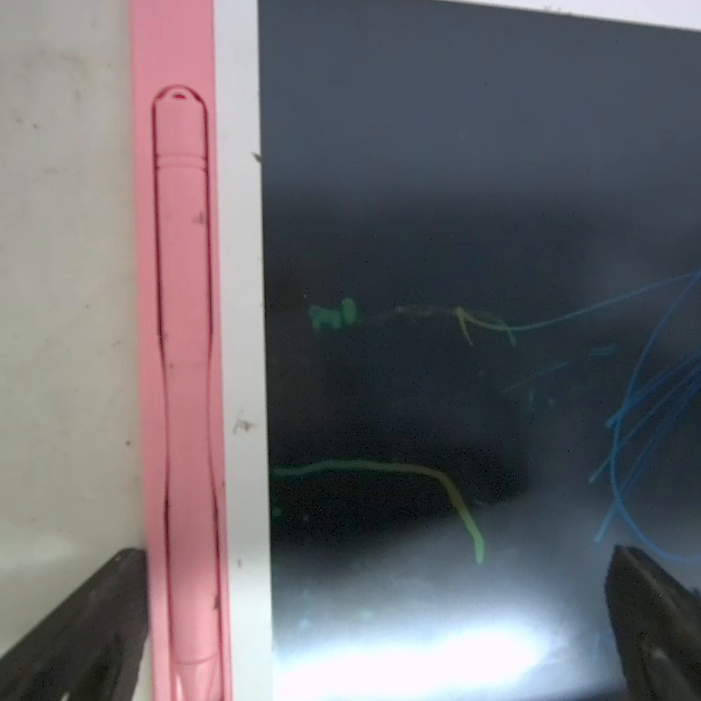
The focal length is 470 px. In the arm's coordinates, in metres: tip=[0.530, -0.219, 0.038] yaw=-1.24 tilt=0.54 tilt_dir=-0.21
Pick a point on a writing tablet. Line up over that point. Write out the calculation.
Writing tablet: at (612, 225)
Going straight down, the gripper lands at: (357, 549)
Offset right in the picture ≈ 0.059 m
Offset up in the picture ≈ 0.067 m
Picture right, in the arm's axes = (cos(yaw), sin(yaw)) = (cos(-1.24), sin(-1.24)) = (0.325, -0.946)
Picture up, in the arm's axes = (-sin(yaw), cos(yaw)) = (0.946, 0.325)
Move = offset right · picture right + offset up · picture up = 0.059 · (0.325, -0.946) + 0.067 · (0.946, 0.325) = (0.083, -0.034) m
Target = tip + move = (0.530, -0.219) + (0.083, -0.034) = (0.613, -0.253) m
Distance to move = √(0.083² + (-0.034)²) = 0.090 m
Lined up already (within 0.02 m)? 0.090 ≥ 0.02, so no
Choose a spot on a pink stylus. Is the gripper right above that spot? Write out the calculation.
Pink stylus: at (176, 112)
Going straight down, the gripper lands at: (357, 549)
Offset right in the picture ≈ -0.037 m
Offset up in the picture ≈ 0.084 m
Picture right, in the arm's axes = (cos(yaw), sin(yaw)) = (cos(-1.24), sin(-1.24)) = (0.325, -0.946)
Picture up, in the arm's axes = (-sin(yaw), cos(yaw)) = (0.946, 0.325)
Move = offset right · picture right + offset up · picture up = -0.037 · (0.325, -0.946) + 0.084 · (0.946, 0.325) = (0.067, 0.062) m
Target = tip + move = (0.530, -0.219) + (0.067, 0.062) = (0.597, -0.157) m
Distance to move = √(0.067² + 0.062²) = 0.091 m
Lined up (within 0.02 m)? 0.091 ≥ 0.02, so no
